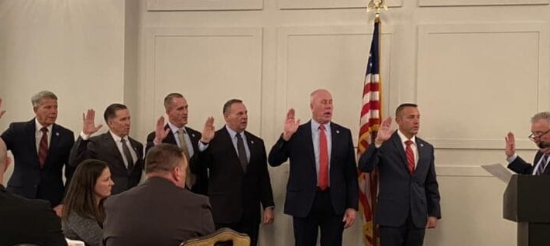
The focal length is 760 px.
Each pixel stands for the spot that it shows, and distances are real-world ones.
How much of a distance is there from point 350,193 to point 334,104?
114cm

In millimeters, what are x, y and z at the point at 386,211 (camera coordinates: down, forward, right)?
(737, 6331, 930)

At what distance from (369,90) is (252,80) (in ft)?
3.94

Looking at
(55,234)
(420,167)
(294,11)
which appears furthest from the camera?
(294,11)

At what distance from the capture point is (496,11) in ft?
23.5

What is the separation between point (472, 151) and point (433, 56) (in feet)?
3.19

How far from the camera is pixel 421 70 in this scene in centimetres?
724

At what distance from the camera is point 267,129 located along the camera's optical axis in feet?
24.7

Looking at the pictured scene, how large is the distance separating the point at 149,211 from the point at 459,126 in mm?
4242

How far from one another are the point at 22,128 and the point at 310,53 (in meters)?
2.77

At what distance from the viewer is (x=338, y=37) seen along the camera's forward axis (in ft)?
24.4

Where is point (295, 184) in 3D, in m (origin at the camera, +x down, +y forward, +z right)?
(0.53, 6.58, 0.18)

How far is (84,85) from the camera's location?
7.50 meters

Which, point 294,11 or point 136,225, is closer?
point 136,225

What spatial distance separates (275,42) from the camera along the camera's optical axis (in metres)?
7.53

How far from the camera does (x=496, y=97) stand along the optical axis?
7122 mm

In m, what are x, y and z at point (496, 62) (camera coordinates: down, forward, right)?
(-0.57, 7.13, 2.07)

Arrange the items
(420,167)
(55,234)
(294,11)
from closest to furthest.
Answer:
(55,234) → (420,167) → (294,11)

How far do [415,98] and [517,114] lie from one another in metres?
0.95

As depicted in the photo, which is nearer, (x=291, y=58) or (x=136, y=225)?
(x=136, y=225)

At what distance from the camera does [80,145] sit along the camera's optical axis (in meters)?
6.44

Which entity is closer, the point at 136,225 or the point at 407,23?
the point at 136,225

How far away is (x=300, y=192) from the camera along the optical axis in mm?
6538
